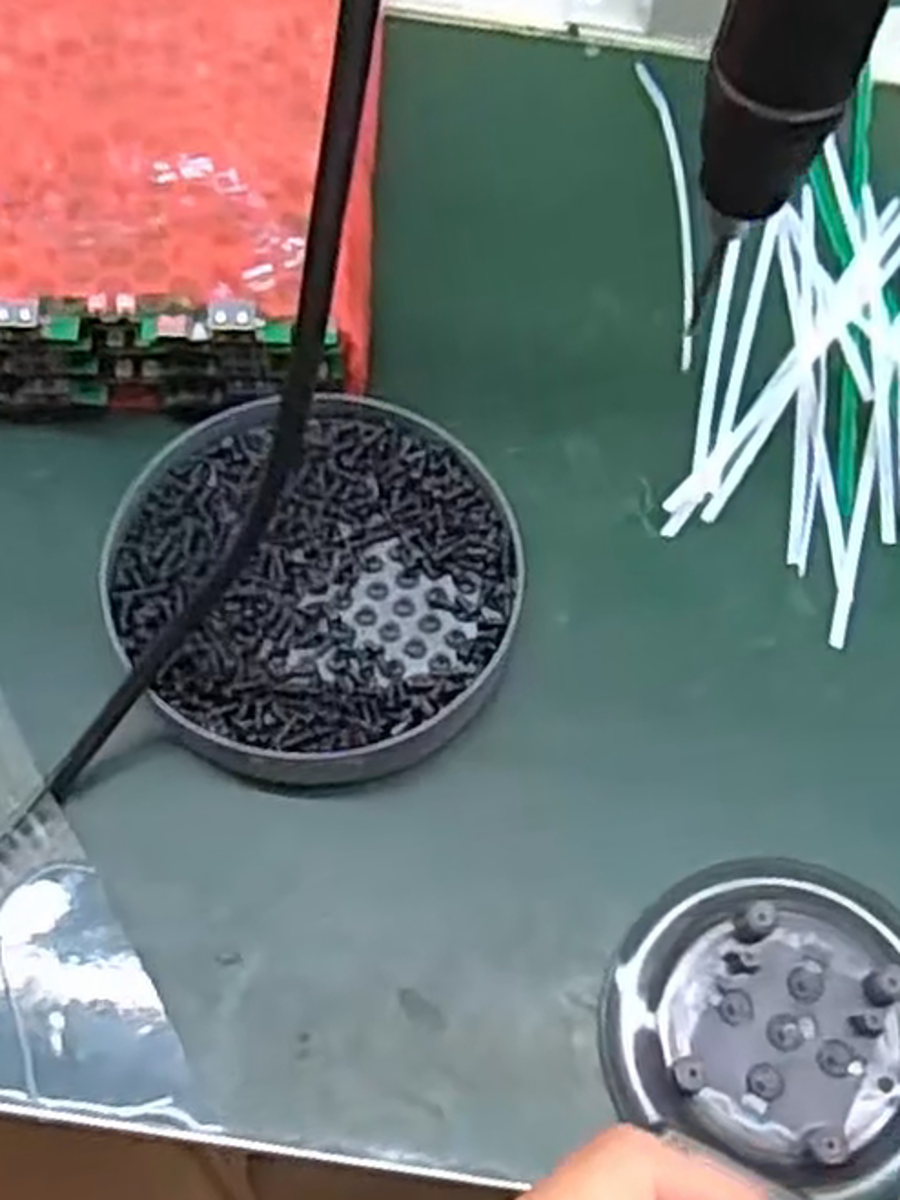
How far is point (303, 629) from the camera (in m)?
0.344
